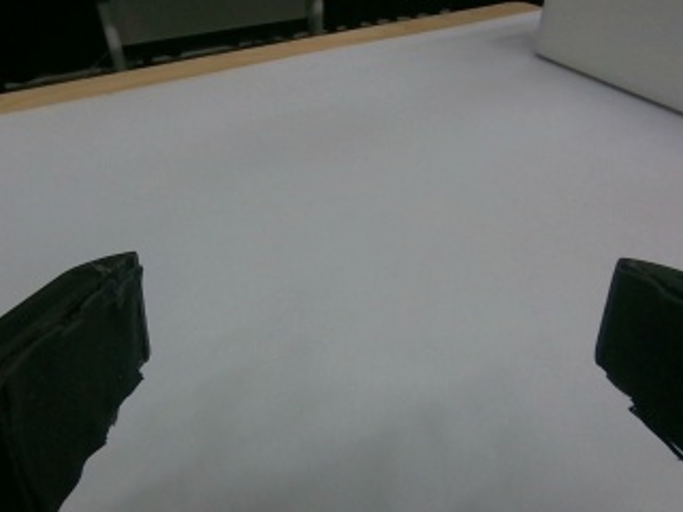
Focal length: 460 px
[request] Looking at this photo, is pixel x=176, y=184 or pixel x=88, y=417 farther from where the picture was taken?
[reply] I think pixel x=176, y=184.
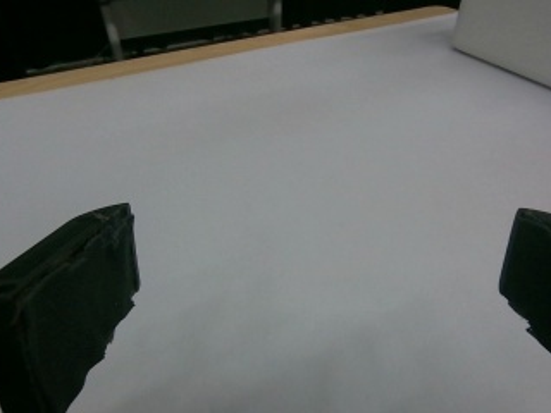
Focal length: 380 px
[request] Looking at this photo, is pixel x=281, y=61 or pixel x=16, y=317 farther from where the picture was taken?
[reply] I think pixel x=281, y=61.
